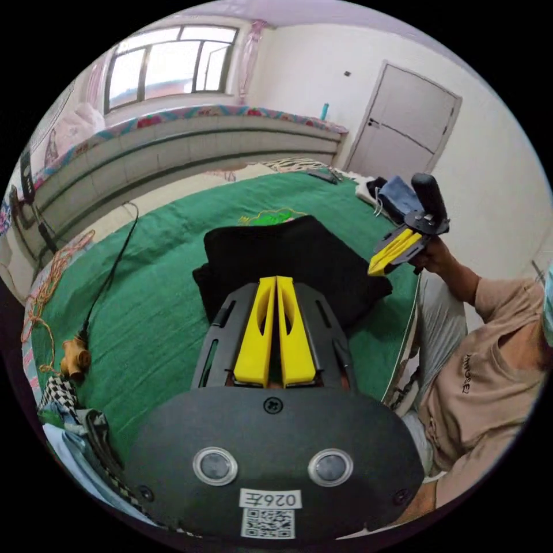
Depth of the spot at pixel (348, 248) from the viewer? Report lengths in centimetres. ~41.7 centimetres.
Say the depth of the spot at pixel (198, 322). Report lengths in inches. ~11.0 inches.
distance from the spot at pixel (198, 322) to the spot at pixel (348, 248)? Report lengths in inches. ~15.9 inches.
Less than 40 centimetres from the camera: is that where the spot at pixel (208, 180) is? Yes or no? No.
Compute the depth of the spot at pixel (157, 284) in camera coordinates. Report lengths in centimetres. ~30.5 centimetres.
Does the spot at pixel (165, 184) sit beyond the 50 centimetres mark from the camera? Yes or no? Yes.
